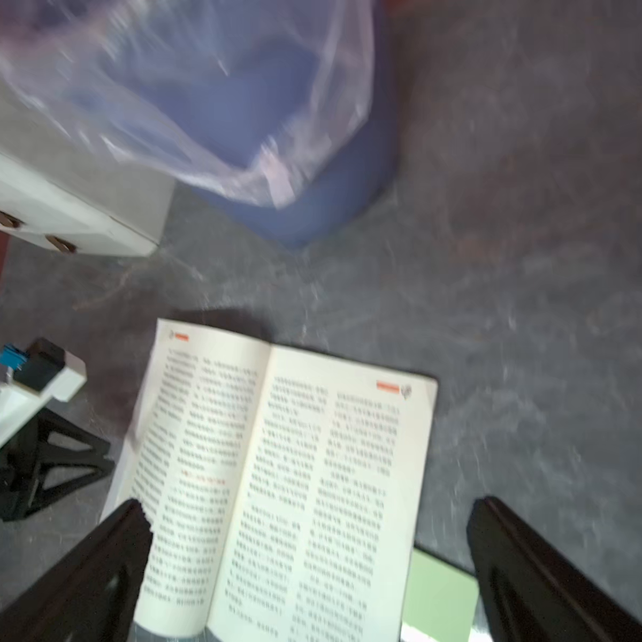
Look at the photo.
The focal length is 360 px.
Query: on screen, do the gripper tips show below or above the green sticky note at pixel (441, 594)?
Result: In the image, the gripper tips are above the green sticky note at pixel (441, 594).
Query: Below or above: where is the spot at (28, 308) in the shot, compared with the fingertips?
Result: The spot at (28, 308) appears above the fingertips in the shot.
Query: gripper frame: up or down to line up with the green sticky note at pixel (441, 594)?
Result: Go down.
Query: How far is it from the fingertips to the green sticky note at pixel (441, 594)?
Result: 10.7 in, roughly.
